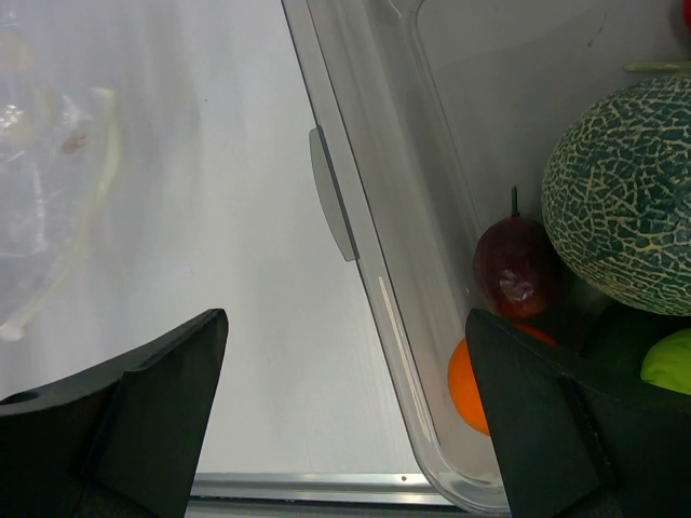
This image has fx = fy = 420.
[request] how far past pixel x=430, y=177 is pixel x=121, y=334, depth-wise
A rough figure will do.
[reply] around 16 cm
[request] Find which of pixel x=133, y=108 and pixel x=540, y=107 lies farther from the camera.
[reply] pixel x=133, y=108
[request] How far back from the lens is pixel x=518, y=371? A rough figure will do.
[reply] around 10 cm
